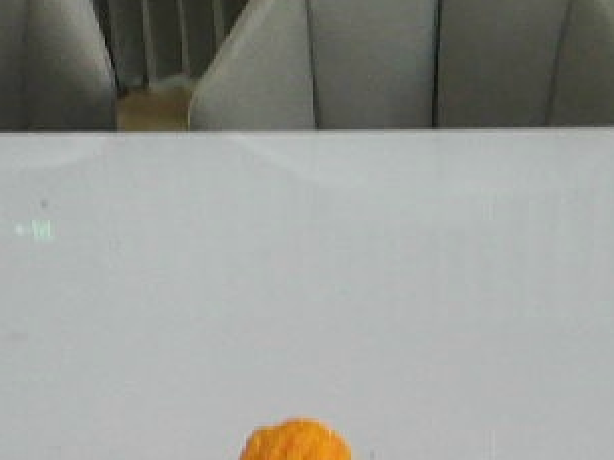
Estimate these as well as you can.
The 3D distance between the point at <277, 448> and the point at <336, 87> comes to 0.720 m.
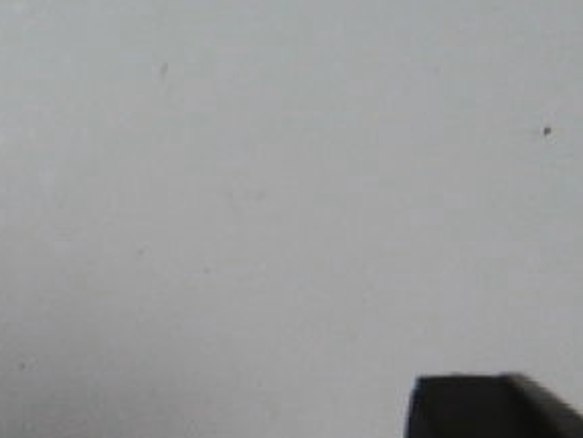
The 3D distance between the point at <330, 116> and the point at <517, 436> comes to 0.293 m.
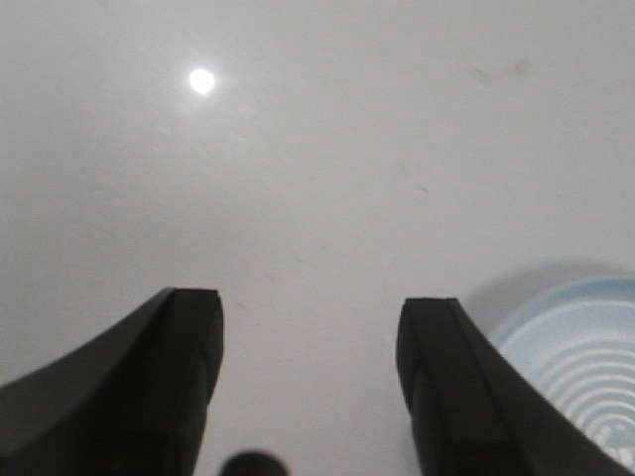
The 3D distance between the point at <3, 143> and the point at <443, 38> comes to 0.282 m.
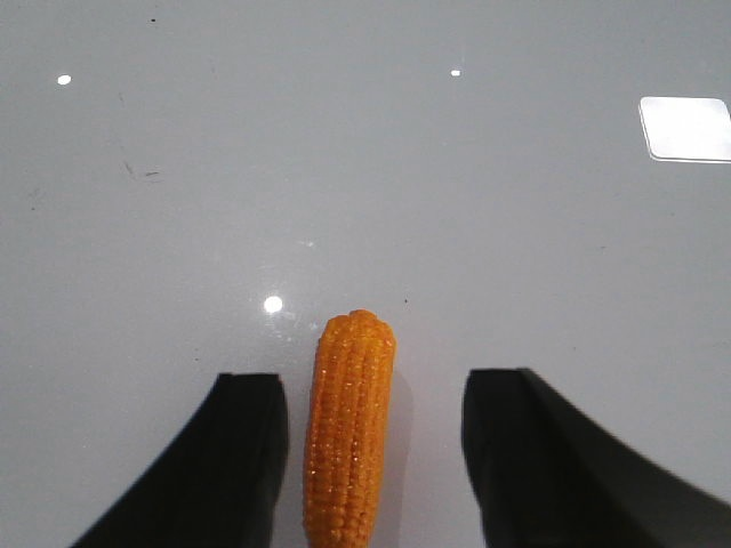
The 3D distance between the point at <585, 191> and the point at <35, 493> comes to 0.410 m.
